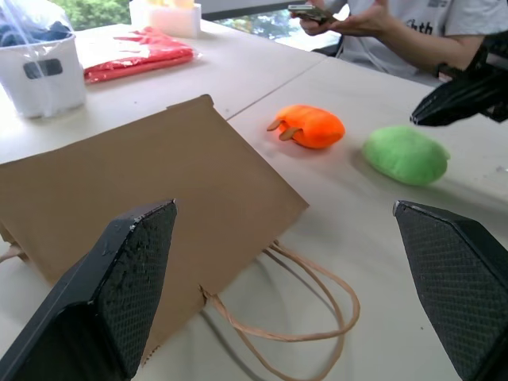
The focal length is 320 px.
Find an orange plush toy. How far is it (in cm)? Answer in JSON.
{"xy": [313, 127], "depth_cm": 37.1}
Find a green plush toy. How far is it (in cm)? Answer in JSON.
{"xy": [399, 151], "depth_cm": 35.2}
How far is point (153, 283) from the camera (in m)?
0.08
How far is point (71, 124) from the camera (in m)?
0.40
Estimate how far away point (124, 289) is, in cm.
6.5
